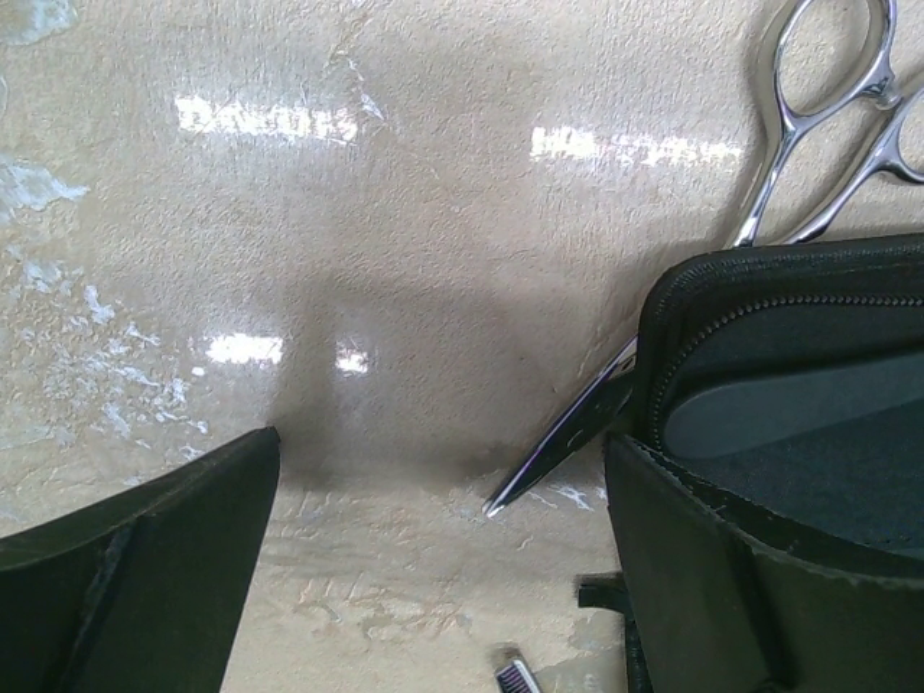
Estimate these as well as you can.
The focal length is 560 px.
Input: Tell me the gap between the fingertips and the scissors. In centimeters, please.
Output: My estimate: 4.4 cm.
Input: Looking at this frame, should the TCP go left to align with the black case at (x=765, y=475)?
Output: nope
